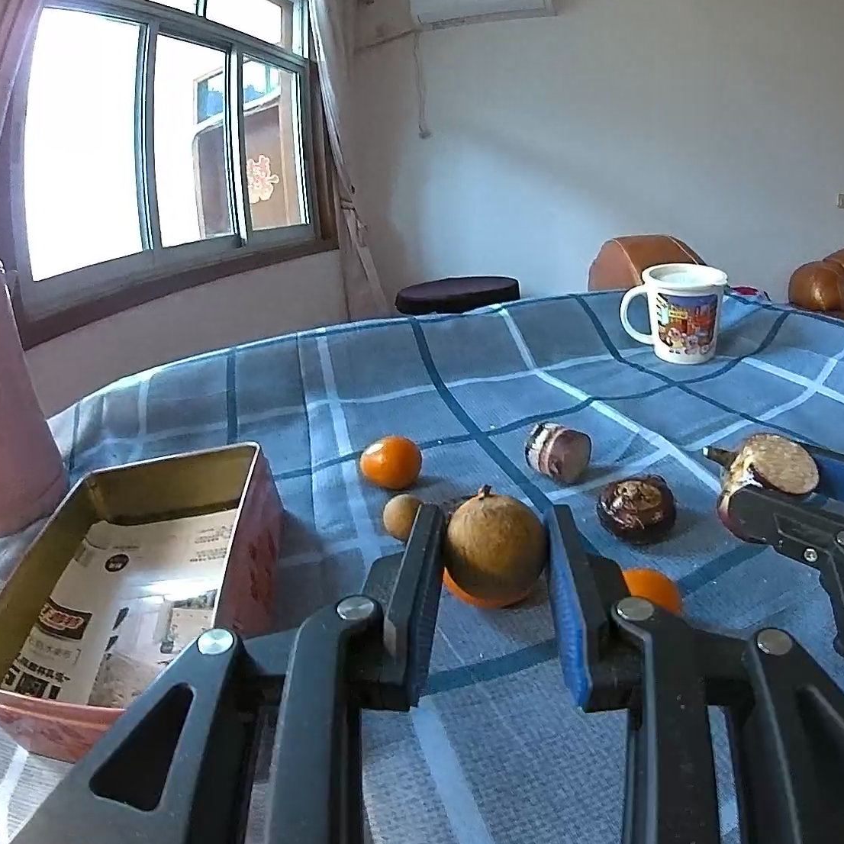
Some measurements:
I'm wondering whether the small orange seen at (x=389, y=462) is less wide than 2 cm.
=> No.
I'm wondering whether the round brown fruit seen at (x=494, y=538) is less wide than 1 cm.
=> No.
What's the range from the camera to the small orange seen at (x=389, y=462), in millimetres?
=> I'd estimate 291 mm.
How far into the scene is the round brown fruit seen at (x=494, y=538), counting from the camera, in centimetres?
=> The camera is 10.1 cm from the round brown fruit seen at (x=494, y=538).
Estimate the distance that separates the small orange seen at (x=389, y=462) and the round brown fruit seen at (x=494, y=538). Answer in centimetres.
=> Roughly 20.1 cm.
